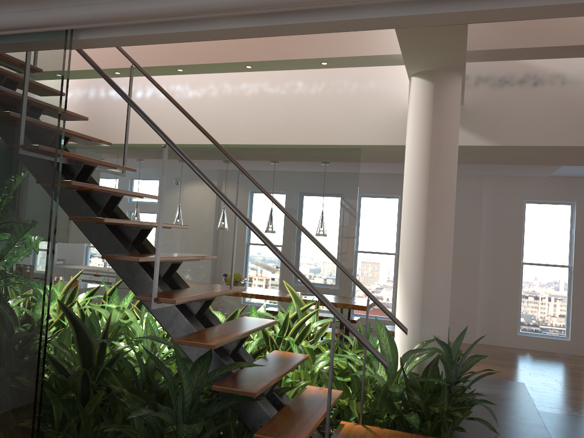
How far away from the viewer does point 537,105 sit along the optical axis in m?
3.68

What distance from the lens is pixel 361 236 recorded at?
8.91 meters

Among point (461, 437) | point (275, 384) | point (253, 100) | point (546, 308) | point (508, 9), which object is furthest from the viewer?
point (546, 308)

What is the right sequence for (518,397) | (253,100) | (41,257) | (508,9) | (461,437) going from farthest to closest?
(253,100)
(518,397)
(461,437)
(41,257)
(508,9)

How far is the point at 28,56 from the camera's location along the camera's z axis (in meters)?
2.17

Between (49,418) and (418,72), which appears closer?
(49,418)

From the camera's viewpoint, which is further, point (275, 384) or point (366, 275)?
point (366, 275)

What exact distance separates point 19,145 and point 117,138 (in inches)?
107

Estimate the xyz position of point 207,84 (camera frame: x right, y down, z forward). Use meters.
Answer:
(-0.75, -1.21, 4.53)

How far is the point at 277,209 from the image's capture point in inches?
174

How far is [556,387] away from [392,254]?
11.4ft

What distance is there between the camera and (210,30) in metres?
1.98

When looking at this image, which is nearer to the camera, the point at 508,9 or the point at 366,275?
the point at 508,9

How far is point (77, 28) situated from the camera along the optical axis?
7.14 ft

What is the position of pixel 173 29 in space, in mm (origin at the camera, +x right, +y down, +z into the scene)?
(-476, -757, 2026)

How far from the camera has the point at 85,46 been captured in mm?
2251

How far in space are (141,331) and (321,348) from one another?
1.28 meters

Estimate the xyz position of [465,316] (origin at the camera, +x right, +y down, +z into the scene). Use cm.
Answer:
(278, 155, 808)

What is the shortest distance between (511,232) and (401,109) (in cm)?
497

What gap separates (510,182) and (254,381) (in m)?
7.09

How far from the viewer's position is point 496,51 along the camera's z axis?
122 inches

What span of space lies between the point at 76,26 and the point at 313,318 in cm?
251

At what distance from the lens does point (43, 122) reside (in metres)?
2.12
